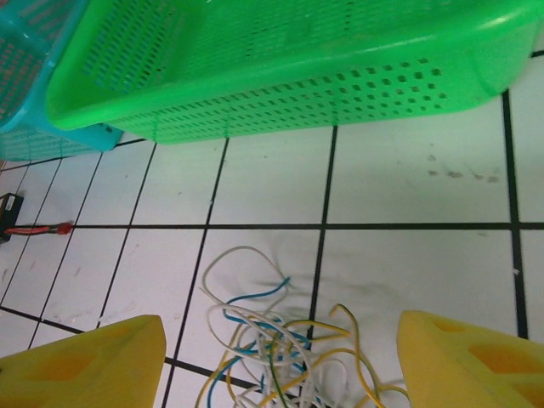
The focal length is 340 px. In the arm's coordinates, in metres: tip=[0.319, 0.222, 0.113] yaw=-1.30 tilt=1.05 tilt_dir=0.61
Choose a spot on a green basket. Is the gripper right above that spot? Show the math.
Green basket: pixel (171, 71)
Where the gripper would land: (379, 355)
Offset right in the picture: about -0.168 m
Offset up in the picture: about 0.287 m
Picture right, in the arm's axes = (cos(yaw), sin(yaw)) = (cos(-1.30), sin(-1.30)) = (0.267, -0.964)
Picture up, in the arm's axes = (-sin(yaw), cos(yaw)) = (0.964, 0.267)
Move = offset right * picture right + offset up * picture up = -0.168 * (0.267, -0.964) + 0.287 * (0.964, 0.267) = (0.232, 0.239) m
Target = tip + move = (0.319, 0.222) + (0.232, 0.239) = (0.551, 0.461) m
Length of the move = sqrt(0.232^2 + 0.239^2) = 0.333 m
Lined up (within 0.02 m)? 0.333 >= 0.02, so no
